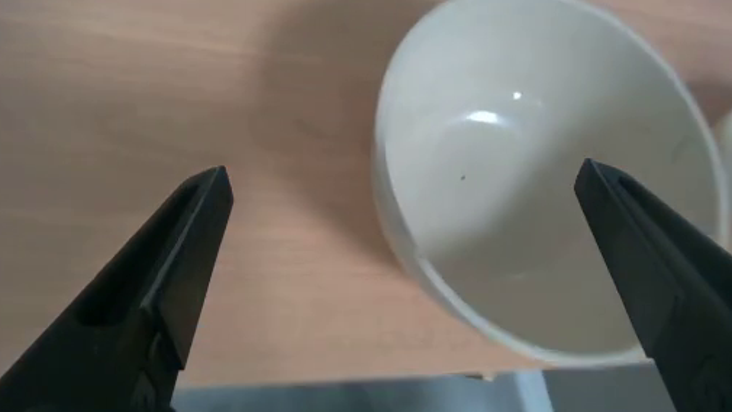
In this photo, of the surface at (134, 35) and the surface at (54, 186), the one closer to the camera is the surface at (54, 186).
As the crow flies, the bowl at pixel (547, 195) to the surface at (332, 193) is 9.9 cm.
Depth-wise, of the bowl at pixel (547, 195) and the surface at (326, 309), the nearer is the surface at (326, 309).
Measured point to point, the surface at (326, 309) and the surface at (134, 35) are 13.0 cm apart.
